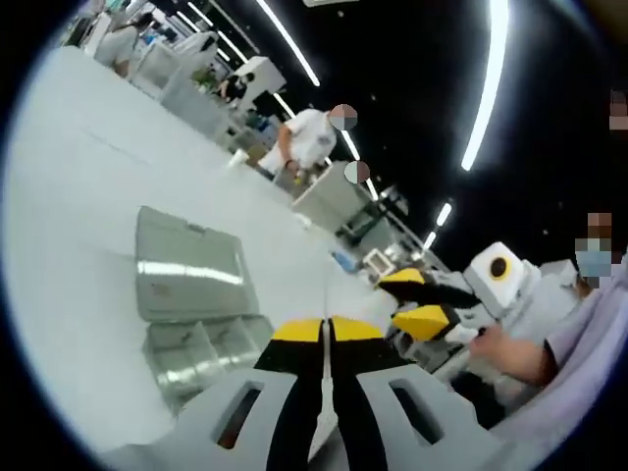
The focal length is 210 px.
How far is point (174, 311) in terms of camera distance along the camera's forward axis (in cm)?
15.0

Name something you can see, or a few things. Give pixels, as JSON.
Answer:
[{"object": "divider", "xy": [325, 432]}]

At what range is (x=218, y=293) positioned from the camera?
21.7 centimetres

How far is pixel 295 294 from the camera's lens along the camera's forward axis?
469 mm

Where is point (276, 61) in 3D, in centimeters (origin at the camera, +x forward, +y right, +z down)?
(402.5, -118.3, -425.9)

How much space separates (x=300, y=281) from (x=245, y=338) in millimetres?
359

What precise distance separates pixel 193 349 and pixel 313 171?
1.62 m

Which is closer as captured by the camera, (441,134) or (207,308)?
(207,308)

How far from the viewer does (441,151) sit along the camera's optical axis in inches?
114.14

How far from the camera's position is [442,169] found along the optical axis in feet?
10.58

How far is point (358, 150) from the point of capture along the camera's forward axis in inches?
197.33

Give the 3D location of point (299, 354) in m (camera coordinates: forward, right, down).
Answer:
(0.071, -0.009, 0.050)

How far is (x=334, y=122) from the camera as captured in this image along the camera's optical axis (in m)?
1.58

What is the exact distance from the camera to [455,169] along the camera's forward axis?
9.533 ft

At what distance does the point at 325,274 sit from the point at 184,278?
621mm

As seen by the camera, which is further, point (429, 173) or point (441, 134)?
point (429, 173)

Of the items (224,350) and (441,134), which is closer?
(224,350)

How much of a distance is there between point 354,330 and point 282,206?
105.6 centimetres
